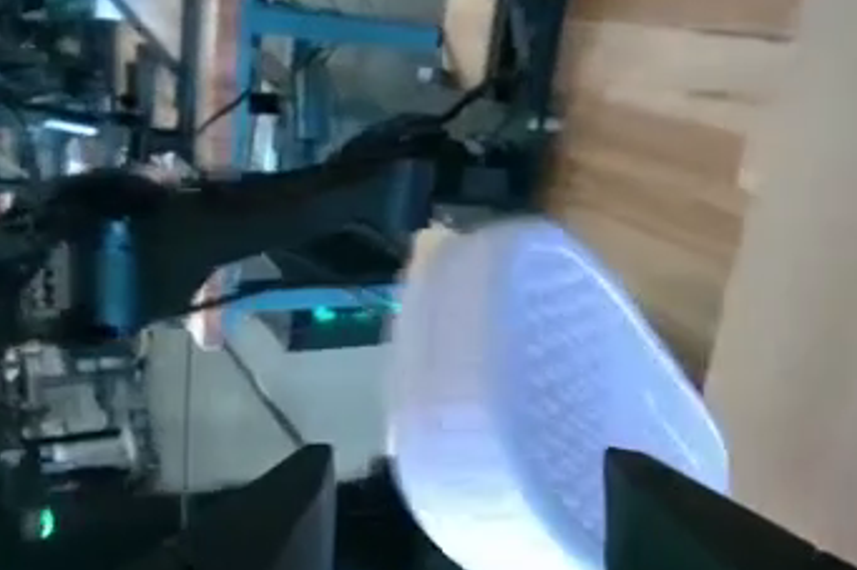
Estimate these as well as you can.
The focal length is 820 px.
In 3D, how far are the fingertips from the pale slide at (544,453) (cm)? No need to be exact. Format: JSON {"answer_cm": 6}
